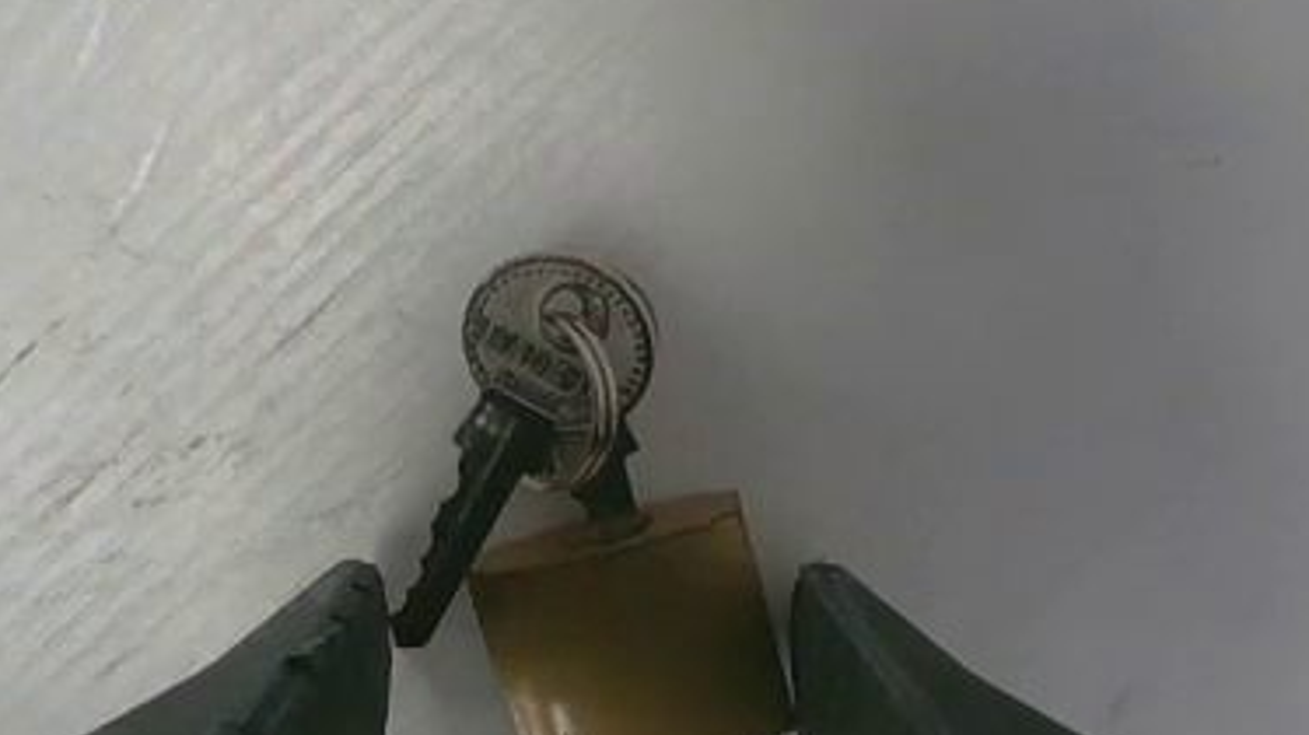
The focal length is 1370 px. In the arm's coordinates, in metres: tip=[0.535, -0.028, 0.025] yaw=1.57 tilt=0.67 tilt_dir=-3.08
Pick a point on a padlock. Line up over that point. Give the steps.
Padlock: at (624, 624)
Where the gripper would land: (590, 594)
Gap right in the picture ≈ 0.004 m
Gap up in the picture ≈ 0.001 m
Picture right, in the arm's axes = (cos(yaw), sin(yaw)) = (cos(1.57), sin(1.57)) = (0.001, 1.000)
Picture up, in the arm's axes = (-sin(yaw), cos(yaw)) = (-1.000, 0.001)
Move = gap right · picture right + gap up · picture up = 0.004 · (0.001, 1.000) + 0.001 · (-1.000, 0.001) = (-0.001, 0.004) m
Target = tip + move = (0.535, -0.028) + (-0.001, 0.004) = (0.534, -0.024) m
Length of the move = √((-0.001)² + 0.004²) = 0.004 m
Lined up before moving (within 0.02 m)? 0.004 < 0.02, so yes
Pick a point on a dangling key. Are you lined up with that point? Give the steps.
Dangling key: at (533, 379)
Where the gripper would land: (590, 594)
Gap right in the picture ≈ -0.006 m
Gap up in the picture ≈ 0.025 m
Picture right, in the arm's axes = (cos(yaw), sin(yaw)) = (cos(1.57), sin(1.57)) = (0.001, 1.000)
Picture up, in the arm's axes = (-sin(yaw), cos(yaw)) = (-1.000, 0.001)
Move = gap right · picture right + gap up · picture up = -0.006 · (0.001, 1.000) + 0.025 · (-1.000, 0.001) = (-0.025, -0.006) m
Target = tip + move = (0.535, -0.028) + (-0.025, -0.006) = (0.510, -0.034) m
Length of the move = √((-0.025)² + (-0.006)²) = 0.026 m
Lined up (within 0.02 m)? 0.026 ≥ 0.02, so no
